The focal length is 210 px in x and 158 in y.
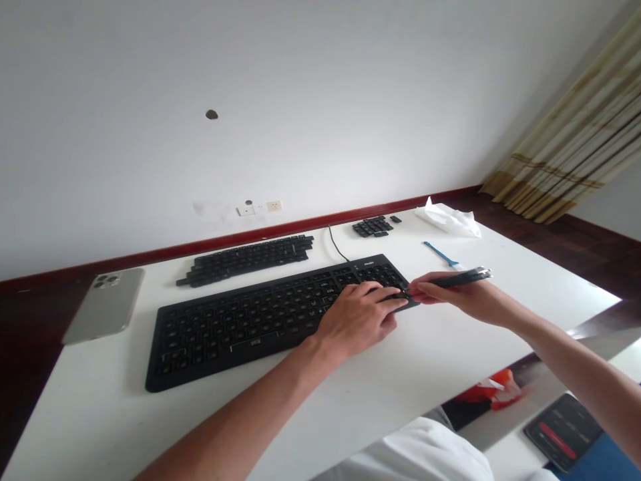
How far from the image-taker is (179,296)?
38.2 cm

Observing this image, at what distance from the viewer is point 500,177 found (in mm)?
1853

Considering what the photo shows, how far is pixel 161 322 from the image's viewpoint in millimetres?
339

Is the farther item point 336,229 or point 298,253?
point 336,229

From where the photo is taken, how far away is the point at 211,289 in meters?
0.39

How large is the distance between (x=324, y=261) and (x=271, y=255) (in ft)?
0.40

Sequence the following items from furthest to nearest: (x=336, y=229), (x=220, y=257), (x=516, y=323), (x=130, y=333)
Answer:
1. (x=336, y=229)
2. (x=220, y=257)
3. (x=130, y=333)
4. (x=516, y=323)

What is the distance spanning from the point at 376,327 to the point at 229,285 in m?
0.28

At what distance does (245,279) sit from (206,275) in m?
0.08

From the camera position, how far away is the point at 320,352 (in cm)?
26.1

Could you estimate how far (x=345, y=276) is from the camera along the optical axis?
15.82 inches

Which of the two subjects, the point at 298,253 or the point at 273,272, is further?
the point at 298,253

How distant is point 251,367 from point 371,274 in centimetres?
26.8

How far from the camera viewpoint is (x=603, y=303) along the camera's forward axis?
0.35m

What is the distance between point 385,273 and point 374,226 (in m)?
0.19

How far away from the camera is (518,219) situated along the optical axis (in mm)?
1668

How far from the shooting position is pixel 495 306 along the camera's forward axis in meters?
0.25

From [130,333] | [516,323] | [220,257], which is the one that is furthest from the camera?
[220,257]

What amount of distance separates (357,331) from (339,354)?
41mm

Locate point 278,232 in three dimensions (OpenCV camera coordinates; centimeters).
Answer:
(-27.9, -7.4, 138.7)

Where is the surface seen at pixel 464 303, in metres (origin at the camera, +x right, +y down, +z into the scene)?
(0.194, 0.110, 0.269)

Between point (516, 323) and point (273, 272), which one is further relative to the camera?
point (273, 272)

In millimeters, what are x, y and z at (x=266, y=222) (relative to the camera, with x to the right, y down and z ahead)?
(-386, -175, 1507)
